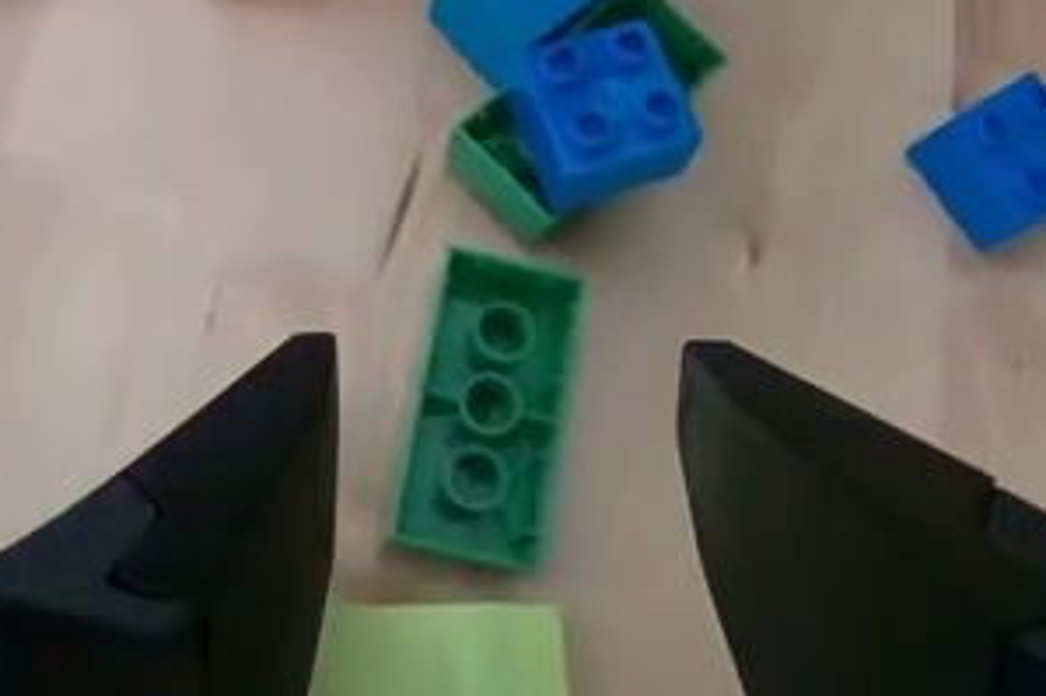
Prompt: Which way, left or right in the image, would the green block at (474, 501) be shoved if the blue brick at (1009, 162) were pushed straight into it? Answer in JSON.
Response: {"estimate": "left"}

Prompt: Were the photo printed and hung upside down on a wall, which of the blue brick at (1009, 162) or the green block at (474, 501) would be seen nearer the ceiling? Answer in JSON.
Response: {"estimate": "the green block"}

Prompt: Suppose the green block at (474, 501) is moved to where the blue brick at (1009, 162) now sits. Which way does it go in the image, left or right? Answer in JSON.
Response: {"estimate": "right"}

